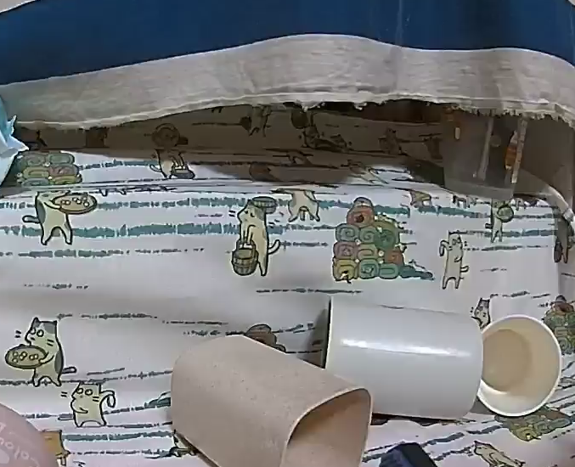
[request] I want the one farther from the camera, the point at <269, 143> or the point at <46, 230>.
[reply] the point at <269, 143>
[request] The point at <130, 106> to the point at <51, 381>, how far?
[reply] 208 mm
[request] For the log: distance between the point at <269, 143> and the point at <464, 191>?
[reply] 195 mm
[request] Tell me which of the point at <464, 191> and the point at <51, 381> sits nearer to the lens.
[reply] the point at <51, 381>
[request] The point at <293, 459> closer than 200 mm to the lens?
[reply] no
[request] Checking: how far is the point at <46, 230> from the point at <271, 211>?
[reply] 151 mm
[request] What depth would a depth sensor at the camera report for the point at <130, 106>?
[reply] 371 mm
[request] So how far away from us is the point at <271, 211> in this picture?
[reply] 362 mm
